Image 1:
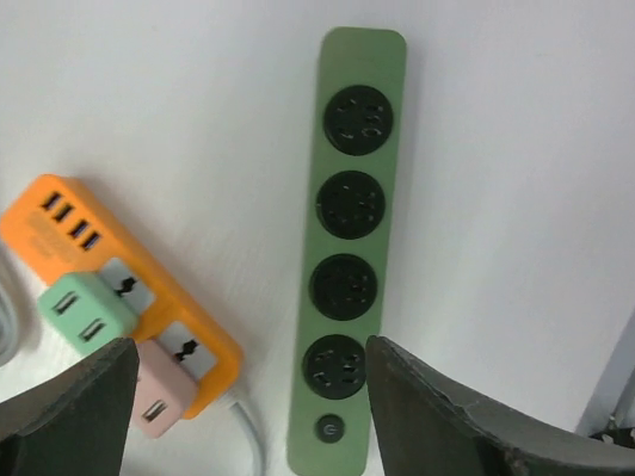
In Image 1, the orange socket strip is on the left.
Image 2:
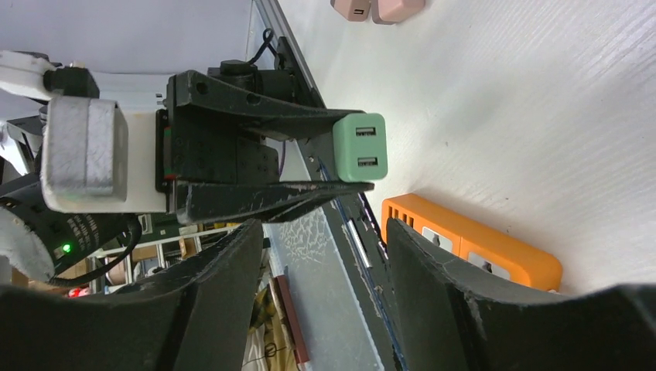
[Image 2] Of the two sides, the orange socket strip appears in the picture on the right.
